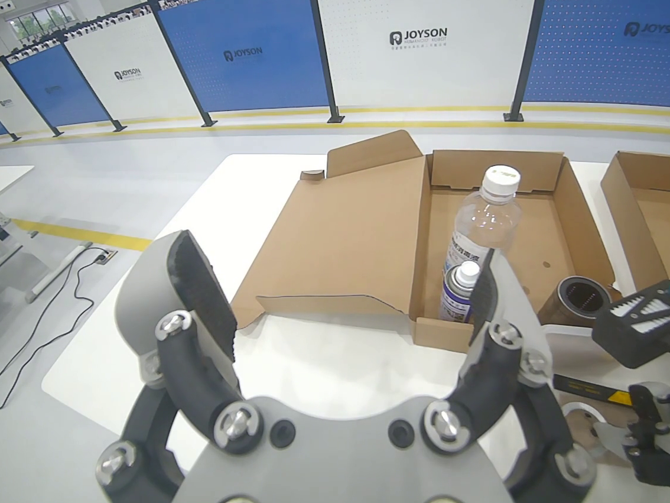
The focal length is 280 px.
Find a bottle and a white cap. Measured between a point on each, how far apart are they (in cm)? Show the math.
Bottle: pixel (487, 218), depth ≈ 27.3 cm
White cap: pixel (501, 181), depth ≈ 25.0 cm
Offset across the image ≈ 3.2 cm
Depth offset = 27.3 − 25.0 = 2.3 cm
Distance = √(offset across the image² + depth offset²) = √(3.2² + 2.3²) = 3.9 cm
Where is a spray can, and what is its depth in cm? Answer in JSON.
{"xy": [458, 281], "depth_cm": 27.8}
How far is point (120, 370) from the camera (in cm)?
38.2
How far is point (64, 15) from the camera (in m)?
2.85
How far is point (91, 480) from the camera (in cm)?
98.7
